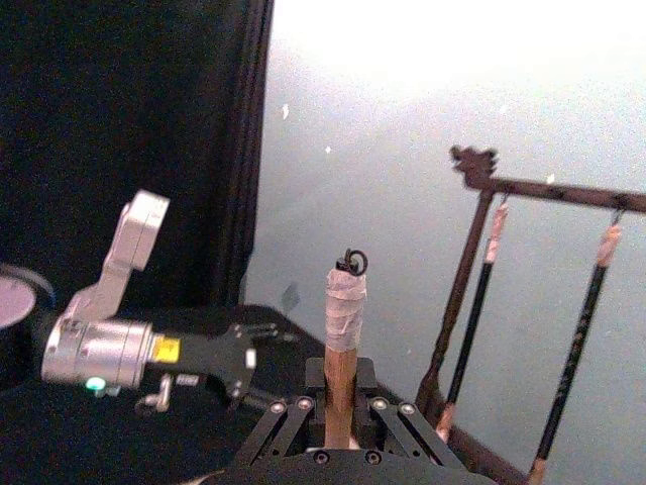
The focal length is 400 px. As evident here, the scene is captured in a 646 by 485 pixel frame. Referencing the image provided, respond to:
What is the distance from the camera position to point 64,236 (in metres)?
0.79

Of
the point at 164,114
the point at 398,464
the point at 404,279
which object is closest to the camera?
the point at 398,464

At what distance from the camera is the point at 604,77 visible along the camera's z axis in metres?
0.42

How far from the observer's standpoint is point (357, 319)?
0.14 m

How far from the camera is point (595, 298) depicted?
27.8cm

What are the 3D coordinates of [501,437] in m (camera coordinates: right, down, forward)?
(0.227, 0.244, 0.496)

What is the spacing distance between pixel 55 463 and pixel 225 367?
0.725 ft

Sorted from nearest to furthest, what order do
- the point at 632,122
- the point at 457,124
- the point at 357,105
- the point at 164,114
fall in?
the point at 632,122 < the point at 457,124 < the point at 357,105 < the point at 164,114

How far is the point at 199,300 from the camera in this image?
1005 mm

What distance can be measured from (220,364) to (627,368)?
0.40m

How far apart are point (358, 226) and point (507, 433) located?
0.38 m

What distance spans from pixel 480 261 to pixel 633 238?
167mm

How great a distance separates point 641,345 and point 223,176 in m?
0.85

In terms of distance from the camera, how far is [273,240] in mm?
939

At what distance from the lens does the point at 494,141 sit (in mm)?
517

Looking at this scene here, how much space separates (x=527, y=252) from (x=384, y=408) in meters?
0.42

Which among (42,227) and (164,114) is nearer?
(42,227)

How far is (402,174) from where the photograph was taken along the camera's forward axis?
0.64 metres

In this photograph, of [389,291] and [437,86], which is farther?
[389,291]

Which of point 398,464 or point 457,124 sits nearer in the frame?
point 398,464

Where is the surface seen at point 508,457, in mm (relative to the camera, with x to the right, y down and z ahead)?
(232, 266, 488)

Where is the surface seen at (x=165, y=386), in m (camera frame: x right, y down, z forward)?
(-0.133, 0.123, 0.338)

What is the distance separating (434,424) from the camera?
0.38m
